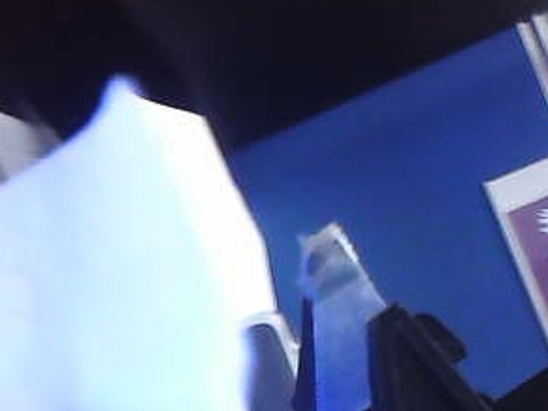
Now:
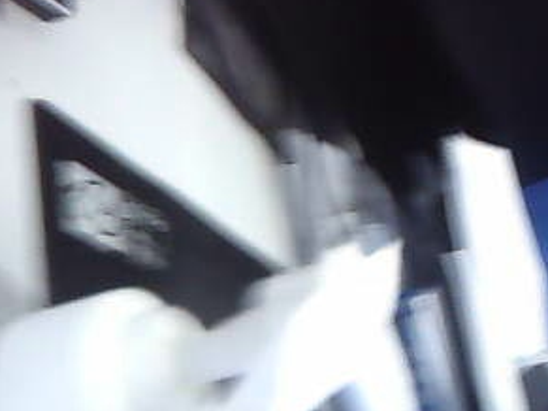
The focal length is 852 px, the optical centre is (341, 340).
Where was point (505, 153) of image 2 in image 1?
[202, 121]
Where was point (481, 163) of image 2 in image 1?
[172, 125]
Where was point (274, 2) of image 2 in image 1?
out of view
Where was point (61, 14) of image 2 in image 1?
out of view
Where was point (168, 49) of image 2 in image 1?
out of view
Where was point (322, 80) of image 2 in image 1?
out of view
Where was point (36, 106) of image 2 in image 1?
out of view
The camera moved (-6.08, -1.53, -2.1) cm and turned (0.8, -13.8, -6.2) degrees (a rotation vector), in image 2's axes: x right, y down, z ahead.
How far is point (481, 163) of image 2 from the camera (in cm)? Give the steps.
Same point in image 1: (172, 125)
Lens distortion: small
With the camera's turn undone = (172, 125) rotated by (-0.8, 13.8, 6.2) degrees = (402, 135)
Disparity in x = 402 - 481 = -79 px
Pixels from centre = 402 - 341 = 61 px
Depth = (focal length * move right - pixels from centre * move ahead) / disparity = (852 * (-6.08) - 61 * (-2.1)) / (-79) = (-5180.16 - (-128.1)) / (-79) = -5052.06 / (-79) = 64.0 cm
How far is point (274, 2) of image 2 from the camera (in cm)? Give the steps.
Same point in image 1: out of view, so can't triangulate
Depth ~ 57.0 cm
